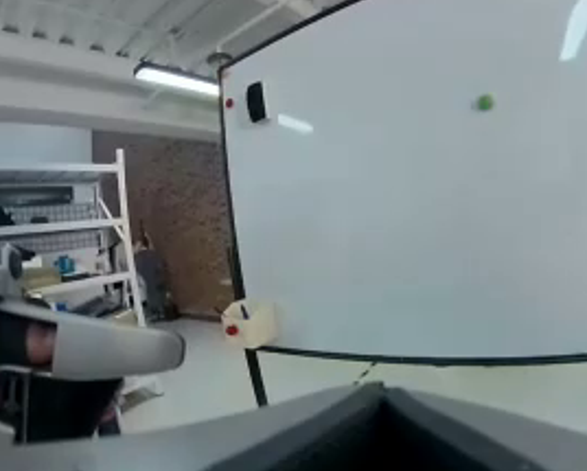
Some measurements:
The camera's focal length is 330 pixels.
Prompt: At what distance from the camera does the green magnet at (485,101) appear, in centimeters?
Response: Roughly 55.5 cm.

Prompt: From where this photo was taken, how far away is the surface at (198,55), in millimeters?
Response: Around 2929 mm.

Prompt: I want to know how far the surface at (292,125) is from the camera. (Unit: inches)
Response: 34.3 in or so.

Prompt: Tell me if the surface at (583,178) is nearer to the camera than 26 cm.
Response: No

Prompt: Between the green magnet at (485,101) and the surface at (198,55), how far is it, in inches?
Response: Around 120.2 in, point to point.

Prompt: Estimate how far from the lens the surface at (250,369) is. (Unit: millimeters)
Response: About 1068 mm from the camera.

